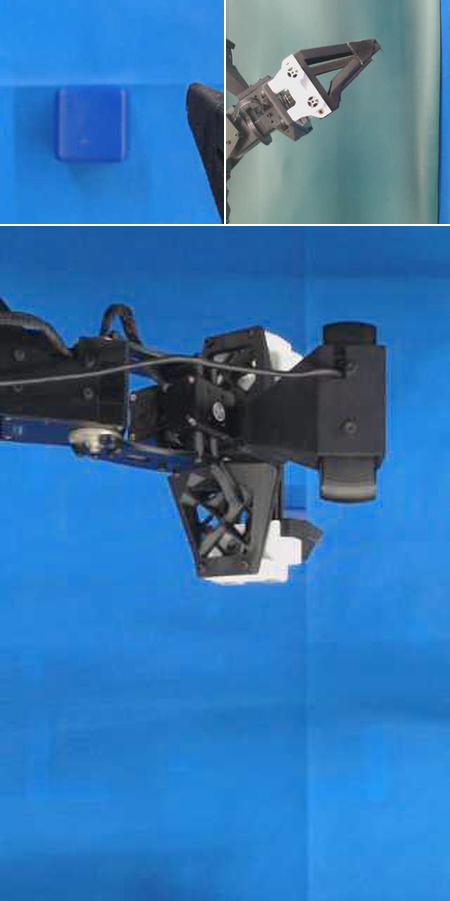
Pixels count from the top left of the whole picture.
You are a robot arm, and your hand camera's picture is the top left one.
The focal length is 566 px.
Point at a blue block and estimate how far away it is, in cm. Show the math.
Location: (90, 123)
Opposite edges: (91, 86), (91, 162)
Span in pixels = 162 - 86 = 76 px
Physical span ≈ 4.1 cm
Distance from the camera = focal length * physical span / span in pixels = 566 * 4.1 / 76 = 30.5 cm
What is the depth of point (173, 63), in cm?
35.2
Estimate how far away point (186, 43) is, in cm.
35.2
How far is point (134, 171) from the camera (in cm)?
34.8
